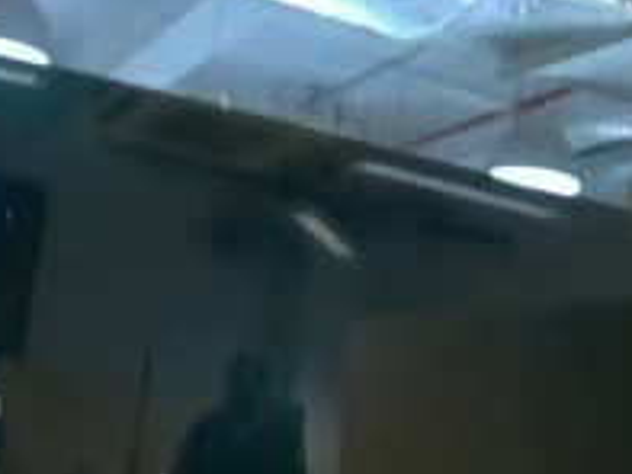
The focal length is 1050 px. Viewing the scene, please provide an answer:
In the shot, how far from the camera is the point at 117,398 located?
32.83 inches

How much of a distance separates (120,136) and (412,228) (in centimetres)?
28.1

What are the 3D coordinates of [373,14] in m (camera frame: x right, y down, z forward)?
(0.044, -0.190, 0.931)

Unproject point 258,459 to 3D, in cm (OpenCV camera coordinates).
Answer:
(-5.2, 19.0, 89.7)

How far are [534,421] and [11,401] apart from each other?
0.49 metres

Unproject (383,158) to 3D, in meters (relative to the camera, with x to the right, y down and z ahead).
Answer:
(0.053, -0.068, 0.947)

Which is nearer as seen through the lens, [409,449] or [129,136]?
[129,136]

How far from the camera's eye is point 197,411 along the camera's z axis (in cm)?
86.9

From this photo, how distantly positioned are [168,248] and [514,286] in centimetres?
33.8

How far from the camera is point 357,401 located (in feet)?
3.09

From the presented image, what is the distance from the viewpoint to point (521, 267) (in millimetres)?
1018

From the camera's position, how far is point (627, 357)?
1074 millimetres

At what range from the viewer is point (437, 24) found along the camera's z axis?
3.174ft

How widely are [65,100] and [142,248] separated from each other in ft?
0.44

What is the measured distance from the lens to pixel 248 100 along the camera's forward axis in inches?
34.77

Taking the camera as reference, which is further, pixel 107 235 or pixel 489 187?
pixel 489 187

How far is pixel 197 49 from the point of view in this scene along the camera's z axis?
0.86 metres

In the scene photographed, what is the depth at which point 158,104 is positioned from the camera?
0.85m

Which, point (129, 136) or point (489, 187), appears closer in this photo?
point (129, 136)

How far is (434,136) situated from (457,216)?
75 millimetres

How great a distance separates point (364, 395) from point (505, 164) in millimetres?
247
